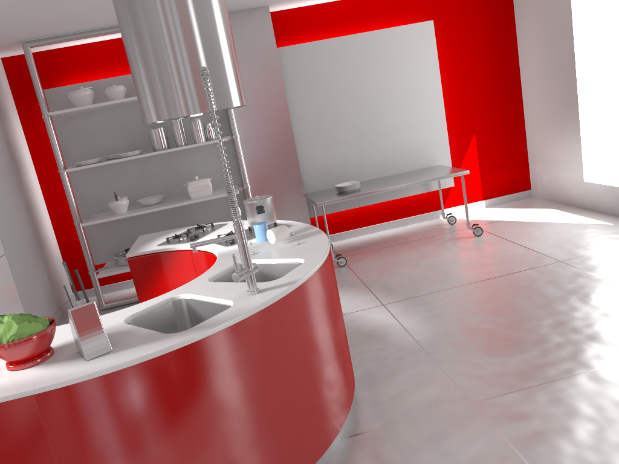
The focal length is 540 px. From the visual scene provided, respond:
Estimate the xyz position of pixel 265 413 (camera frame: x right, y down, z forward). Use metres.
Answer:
(-0.17, 0.71, 2.08)

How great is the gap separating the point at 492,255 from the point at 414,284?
0.85 m

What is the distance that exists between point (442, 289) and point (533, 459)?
205 cm

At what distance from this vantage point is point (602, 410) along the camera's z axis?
2438 millimetres

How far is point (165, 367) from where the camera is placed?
1.82 m

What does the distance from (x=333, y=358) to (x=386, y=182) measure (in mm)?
3205

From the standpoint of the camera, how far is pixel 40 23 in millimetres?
4280

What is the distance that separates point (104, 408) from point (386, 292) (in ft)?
9.61

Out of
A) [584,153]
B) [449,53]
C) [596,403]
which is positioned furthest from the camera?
[449,53]

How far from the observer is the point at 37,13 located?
3.96 metres

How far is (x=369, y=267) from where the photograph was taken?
5.08 metres

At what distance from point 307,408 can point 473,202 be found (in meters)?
4.77

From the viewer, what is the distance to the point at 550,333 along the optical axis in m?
3.22

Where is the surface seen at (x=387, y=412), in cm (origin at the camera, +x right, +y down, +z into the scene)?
(40, 92, 274)

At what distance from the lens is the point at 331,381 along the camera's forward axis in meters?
2.46

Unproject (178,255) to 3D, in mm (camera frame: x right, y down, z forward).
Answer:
(-830, 151, 3382)

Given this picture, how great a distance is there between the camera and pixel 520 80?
6.26 meters

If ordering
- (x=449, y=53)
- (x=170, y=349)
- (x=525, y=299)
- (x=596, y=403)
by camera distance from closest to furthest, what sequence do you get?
(x=170, y=349) → (x=596, y=403) → (x=525, y=299) → (x=449, y=53)

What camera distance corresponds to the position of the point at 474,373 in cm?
295

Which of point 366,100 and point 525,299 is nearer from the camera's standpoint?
point 525,299

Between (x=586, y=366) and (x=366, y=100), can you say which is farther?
(x=366, y=100)

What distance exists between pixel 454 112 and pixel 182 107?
404 centimetres

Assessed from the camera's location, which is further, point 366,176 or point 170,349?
point 366,176
